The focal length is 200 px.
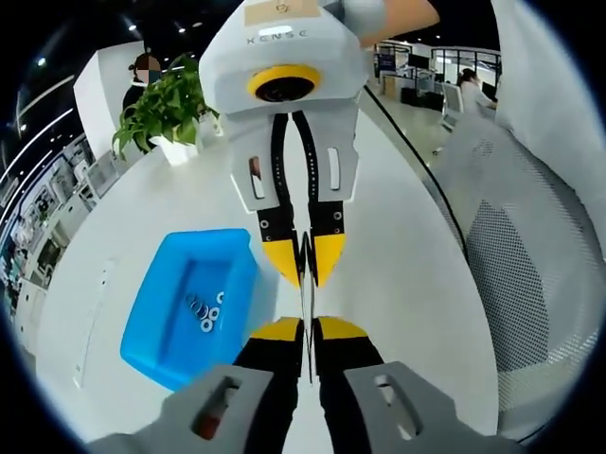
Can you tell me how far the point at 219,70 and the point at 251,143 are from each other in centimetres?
6.3

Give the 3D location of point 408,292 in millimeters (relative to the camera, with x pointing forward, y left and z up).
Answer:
(179, -104, -67)

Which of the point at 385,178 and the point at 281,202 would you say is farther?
the point at 385,178

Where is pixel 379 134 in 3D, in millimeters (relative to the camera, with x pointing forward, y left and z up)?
(476, -196, 252)

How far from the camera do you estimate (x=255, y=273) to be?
8.44 inches

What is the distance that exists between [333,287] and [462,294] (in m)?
0.15

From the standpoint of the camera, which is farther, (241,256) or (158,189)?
(158,189)

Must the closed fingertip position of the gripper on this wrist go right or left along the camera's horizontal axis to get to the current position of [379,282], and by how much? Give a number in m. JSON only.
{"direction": "right", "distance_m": 0.072}

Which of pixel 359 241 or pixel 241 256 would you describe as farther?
pixel 359 241

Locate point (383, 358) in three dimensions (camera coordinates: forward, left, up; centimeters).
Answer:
(13.7, -6.7, -11.4)

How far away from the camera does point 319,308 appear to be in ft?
0.60

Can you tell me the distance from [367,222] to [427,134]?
3.23 metres

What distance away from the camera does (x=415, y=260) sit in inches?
8.03

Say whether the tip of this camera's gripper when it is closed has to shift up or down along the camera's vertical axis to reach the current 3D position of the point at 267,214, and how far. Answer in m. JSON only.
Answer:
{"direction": "up", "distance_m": 0.067}

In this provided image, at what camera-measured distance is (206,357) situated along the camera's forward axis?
5.79 inches

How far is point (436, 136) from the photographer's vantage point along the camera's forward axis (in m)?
2.44

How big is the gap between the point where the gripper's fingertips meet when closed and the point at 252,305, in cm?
9.9

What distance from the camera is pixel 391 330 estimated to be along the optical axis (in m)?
0.15

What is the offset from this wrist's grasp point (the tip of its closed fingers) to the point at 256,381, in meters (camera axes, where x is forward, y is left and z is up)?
(-0.067, 0.020, 0.009)

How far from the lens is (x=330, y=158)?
11.5 cm

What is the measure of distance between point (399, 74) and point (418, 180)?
20.055ft

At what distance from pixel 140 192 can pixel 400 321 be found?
0.69 metres

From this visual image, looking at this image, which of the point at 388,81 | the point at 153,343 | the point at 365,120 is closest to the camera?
the point at 153,343

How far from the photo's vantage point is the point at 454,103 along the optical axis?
4.298 feet

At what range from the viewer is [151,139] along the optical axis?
1.417 ft

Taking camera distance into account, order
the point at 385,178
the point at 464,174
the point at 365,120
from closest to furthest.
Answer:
the point at 464,174, the point at 385,178, the point at 365,120

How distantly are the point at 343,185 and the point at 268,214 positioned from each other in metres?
0.05
